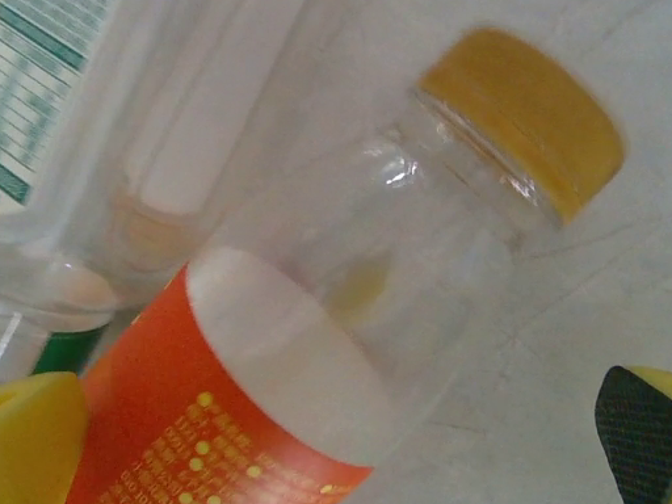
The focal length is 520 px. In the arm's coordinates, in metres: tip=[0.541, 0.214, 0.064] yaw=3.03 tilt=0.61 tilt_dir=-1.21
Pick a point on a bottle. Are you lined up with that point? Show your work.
Bottle: at (309, 337)
Going straight down, the gripper lands at: (342, 397)
Error right in the picture ≈ -0.004 m
Error up in the picture ≈ 0.012 m
Picture right, in the arm's axes = (cos(yaw), sin(yaw)) = (cos(3.03), sin(3.03)) = (-0.994, 0.111)
Picture up, in the arm's axes = (-sin(yaw), cos(yaw)) = (-0.111, -0.994)
Move = error right × picture right + error up × picture up = -0.004 × (-0.994, 0.111) + 0.012 × (-0.111, -0.994) = (0.003, -0.012) m
Goal = tip + move = (0.541, 0.214) + (0.003, -0.012) = (0.544, 0.202) m
Length of the move = √(0.003² + (-0.012)²) = 0.012 m
Lined up (within 0.02 m)? 0.012 < 0.02, so yes
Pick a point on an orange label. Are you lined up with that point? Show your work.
Orange label: at (180, 442)
Going straight down, the gripper lands at: (342, 397)
Error right in the picture ≈ -0.024 m
Error up in the picture ≈ -0.005 m
Picture right, in the arm's axes = (cos(yaw), sin(yaw)) = (cos(3.03), sin(3.03)) = (-0.994, 0.111)
Picture up, in the arm's axes = (-sin(yaw), cos(yaw)) = (-0.111, -0.994)
Move = error right × picture right + error up × picture up = -0.024 × (-0.994, 0.111) + (-0.005) × (-0.111, -0.994) = (0.024, 0.002) m
Goal = tip + move = (0.541, 0.214) + (0.024, 0.002) = (0.565, 0.216) m
Length of the move = √(0.024² + 0.002²) = 0.024 m
Lined up (within 0.02 m)? 0.024 ≥ 0.02, so no
